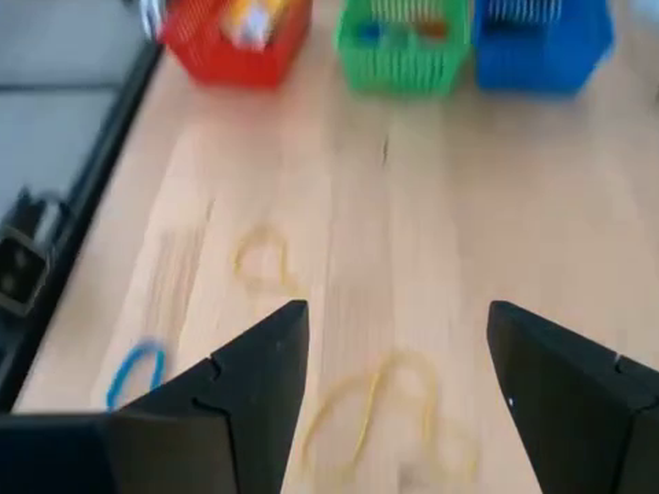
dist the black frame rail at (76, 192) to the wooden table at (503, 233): 34.3cm
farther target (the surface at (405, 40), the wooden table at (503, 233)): the surface at (405, 40)
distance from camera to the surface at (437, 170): 35.8cm
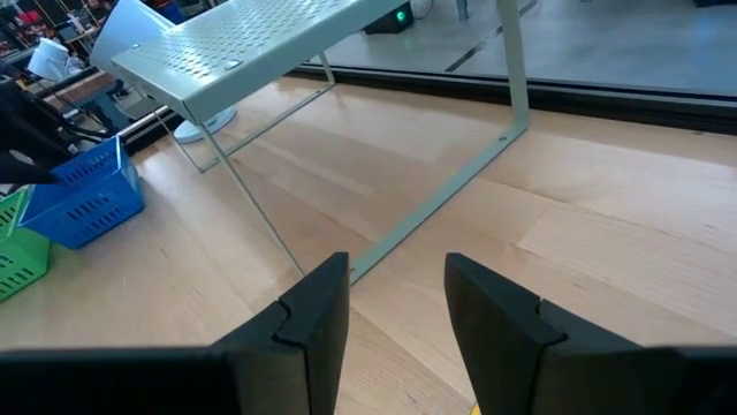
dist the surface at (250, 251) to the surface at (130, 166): 29.8cm
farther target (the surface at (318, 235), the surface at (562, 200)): the surface at (318, 235)
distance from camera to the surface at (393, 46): 299.6cm
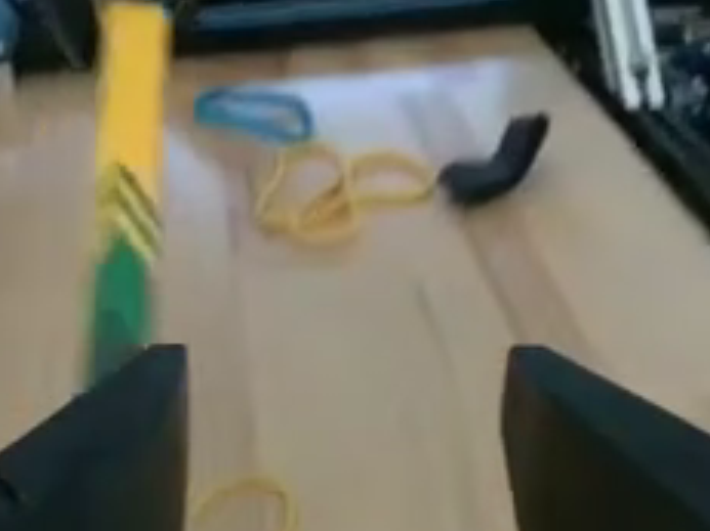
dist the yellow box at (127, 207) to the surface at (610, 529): 9.4cm
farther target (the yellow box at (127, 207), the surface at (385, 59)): the surface at (385, 59)
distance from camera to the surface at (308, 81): 52.7cm
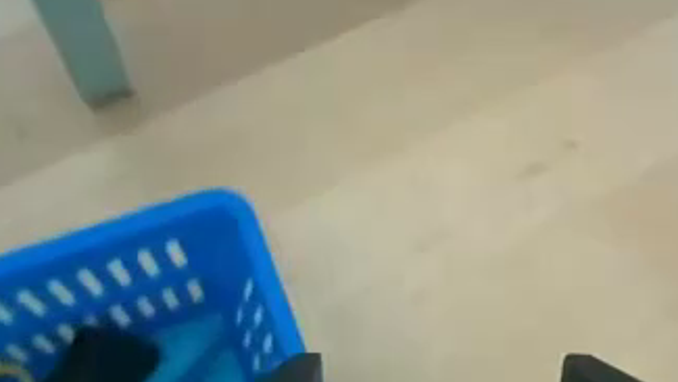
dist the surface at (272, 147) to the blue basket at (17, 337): 9.5cm
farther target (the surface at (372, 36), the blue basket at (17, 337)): the surface at (372, 36)
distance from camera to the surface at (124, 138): 22.2cm
